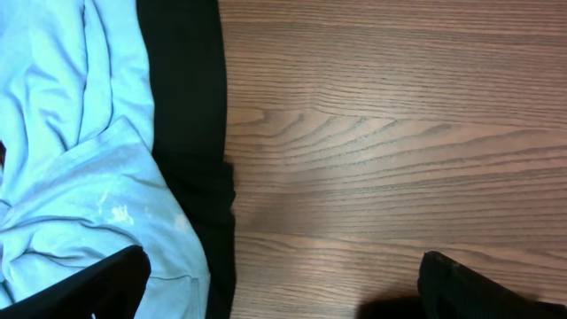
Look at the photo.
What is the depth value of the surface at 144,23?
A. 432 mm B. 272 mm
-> B
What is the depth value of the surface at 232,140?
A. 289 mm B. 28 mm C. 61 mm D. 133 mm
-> A
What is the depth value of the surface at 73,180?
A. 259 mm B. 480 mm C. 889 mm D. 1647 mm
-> A
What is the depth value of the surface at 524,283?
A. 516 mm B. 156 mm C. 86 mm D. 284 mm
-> D
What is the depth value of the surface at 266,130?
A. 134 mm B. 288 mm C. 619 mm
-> B
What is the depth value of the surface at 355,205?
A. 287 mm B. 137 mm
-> A
